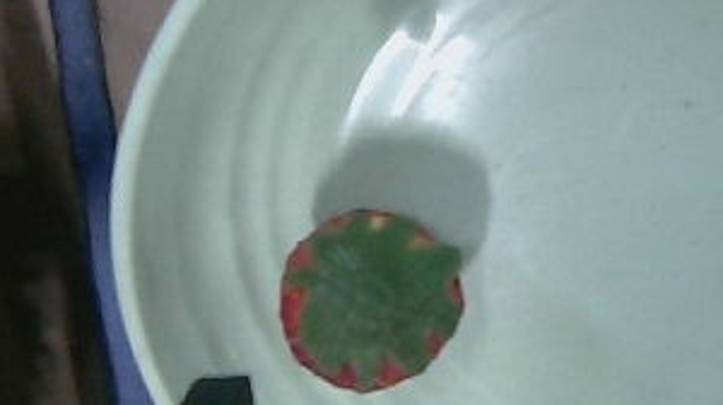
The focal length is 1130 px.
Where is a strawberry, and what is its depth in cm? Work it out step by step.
Pixel: (372, 283)
Edges: (283, 301), (463, 301)
Size in the image = 463 - 283 = 180 px
Physical size: about 3.1 cm
Depth = focal length * physical size / size in the image = 1130 * 3.1 / 180 = 19.5 cm
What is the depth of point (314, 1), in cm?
16.2
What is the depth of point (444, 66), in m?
0.177
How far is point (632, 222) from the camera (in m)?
0.194
